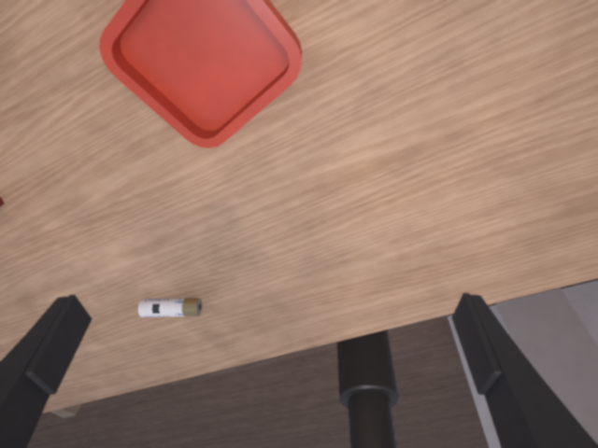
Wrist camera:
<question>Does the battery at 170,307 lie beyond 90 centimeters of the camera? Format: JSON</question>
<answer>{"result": false}</answer>
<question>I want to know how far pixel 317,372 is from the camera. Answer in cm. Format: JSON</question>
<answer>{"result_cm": 214.7}</answer>
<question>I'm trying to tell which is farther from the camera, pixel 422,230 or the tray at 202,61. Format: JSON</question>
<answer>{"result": "pixel 422,230"}</answer>
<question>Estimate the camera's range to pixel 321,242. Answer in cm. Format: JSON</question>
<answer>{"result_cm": 37.0}</answer>
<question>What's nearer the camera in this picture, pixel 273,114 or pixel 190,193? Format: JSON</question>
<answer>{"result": "pixel 273,114"}</answer>
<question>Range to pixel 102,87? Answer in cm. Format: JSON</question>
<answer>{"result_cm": 27.5}</answer>
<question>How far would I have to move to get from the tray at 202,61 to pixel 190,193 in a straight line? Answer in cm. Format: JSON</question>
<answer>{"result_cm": 12.2}</answer>
